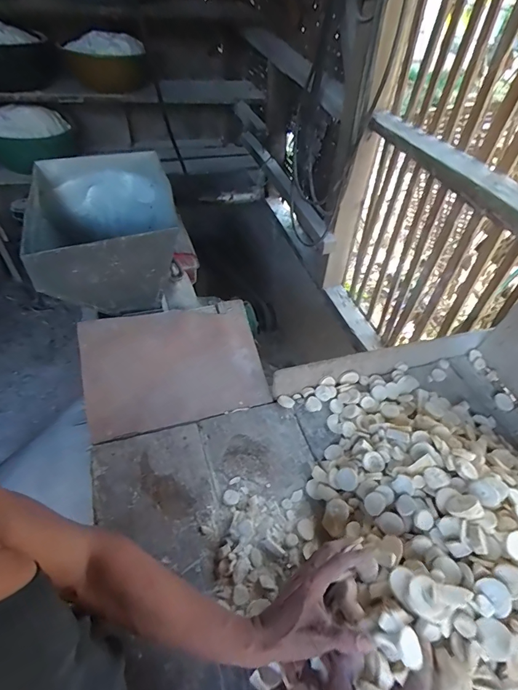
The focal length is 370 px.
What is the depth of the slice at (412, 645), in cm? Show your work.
Opposite edges: (404, 626), (415, 670)
Real span ≈ 4.5 cm
Span in the image = √((415 - 404)² + (670 - 626)²) = 45 px
Depth = focal length · real span / span in the image = 370 · 4.5 / 45 = 37.0 cm
